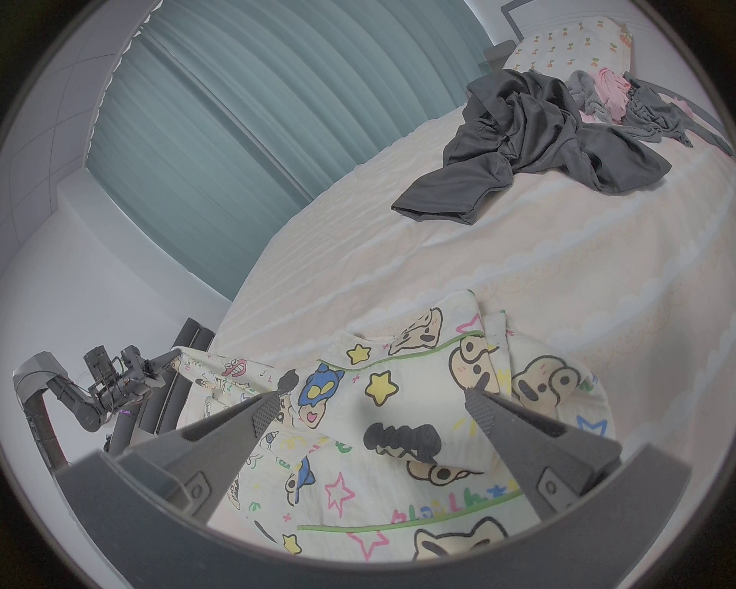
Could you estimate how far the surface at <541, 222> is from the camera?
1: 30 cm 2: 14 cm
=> 2
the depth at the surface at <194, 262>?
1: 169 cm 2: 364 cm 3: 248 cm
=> 1
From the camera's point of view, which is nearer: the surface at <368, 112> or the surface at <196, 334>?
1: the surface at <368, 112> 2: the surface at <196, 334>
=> 1
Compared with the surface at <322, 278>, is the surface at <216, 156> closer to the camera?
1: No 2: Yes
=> 1
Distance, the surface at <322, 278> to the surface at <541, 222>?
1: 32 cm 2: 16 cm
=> 1
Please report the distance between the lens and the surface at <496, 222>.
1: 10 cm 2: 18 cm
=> 2
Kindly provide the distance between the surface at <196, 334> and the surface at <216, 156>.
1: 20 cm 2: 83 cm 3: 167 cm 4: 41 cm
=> 3
